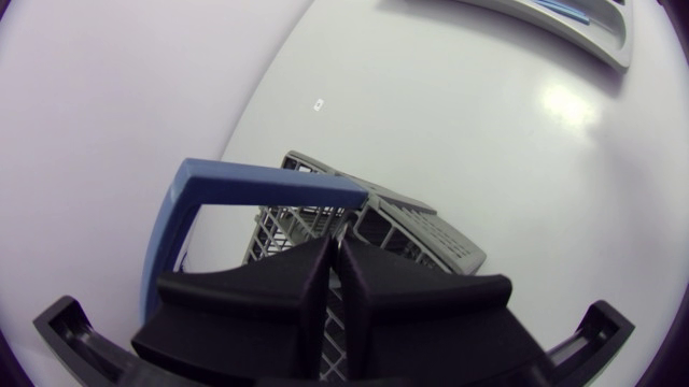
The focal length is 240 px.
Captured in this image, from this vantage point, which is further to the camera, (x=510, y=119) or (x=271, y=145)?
(x=271, y=145)

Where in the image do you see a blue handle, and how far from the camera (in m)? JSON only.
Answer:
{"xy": [258, 188], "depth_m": 0.085}

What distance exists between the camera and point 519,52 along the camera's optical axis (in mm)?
171

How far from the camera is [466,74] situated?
0.213 m

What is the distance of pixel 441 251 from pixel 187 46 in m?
0.582

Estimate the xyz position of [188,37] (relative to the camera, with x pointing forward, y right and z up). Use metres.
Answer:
(0.401, -0.318, 0.303)

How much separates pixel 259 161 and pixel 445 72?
14.01 inches

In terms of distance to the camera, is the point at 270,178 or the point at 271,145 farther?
the point at 271,145

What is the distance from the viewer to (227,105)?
55.1 cm

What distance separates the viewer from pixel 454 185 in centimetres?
20.5

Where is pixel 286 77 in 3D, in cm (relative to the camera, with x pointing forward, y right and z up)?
(45.7, -9.5, 19.6)

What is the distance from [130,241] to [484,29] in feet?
3.273

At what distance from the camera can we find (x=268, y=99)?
1.609 ft

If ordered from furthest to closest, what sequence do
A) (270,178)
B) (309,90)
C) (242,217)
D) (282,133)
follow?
(242,217) → (282,133) → (309,90) → (270,178)

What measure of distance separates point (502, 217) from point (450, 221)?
4.9 cm

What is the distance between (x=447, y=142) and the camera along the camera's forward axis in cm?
21.8

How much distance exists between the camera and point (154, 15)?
324mm

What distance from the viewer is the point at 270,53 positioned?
1.740 ft
